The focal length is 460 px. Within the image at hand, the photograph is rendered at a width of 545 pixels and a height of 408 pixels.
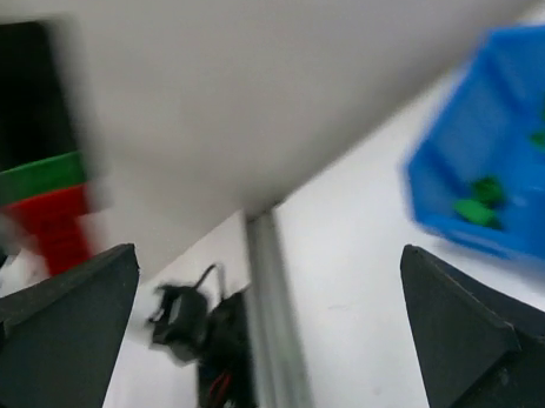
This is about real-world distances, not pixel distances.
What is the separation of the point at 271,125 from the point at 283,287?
283 mm

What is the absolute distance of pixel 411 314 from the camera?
0.136 m

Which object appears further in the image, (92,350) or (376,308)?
(376,308)

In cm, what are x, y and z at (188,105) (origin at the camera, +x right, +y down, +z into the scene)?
(-13.7, -16.3, 76.3)

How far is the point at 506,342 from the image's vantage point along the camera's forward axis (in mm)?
77

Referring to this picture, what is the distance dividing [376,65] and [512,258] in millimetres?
427

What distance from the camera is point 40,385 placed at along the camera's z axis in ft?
0.306

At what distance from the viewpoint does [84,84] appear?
72.1 cm

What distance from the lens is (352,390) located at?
1.692 ft

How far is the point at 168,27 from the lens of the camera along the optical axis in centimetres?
68.6

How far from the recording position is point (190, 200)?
0.875 metres

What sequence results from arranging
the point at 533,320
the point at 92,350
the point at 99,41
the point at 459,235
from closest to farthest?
the point at 533,320
the point at 92,350
the point at 459,235
the point at 99,41

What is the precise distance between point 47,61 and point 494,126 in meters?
0.506

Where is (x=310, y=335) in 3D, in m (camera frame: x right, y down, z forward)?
(0.049, 0.171, 0.603)

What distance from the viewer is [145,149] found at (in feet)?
2.633

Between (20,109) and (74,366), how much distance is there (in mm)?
216

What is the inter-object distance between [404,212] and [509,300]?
526mm

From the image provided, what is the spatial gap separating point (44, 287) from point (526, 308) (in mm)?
103

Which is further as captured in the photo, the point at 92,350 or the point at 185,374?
the point at 185,374

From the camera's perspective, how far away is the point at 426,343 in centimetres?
12.1

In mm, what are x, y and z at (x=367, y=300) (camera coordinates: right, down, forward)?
(118, 119, 569)

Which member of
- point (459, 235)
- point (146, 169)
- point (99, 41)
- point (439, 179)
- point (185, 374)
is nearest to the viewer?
point (459, 235)

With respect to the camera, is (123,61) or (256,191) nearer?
(123,61)
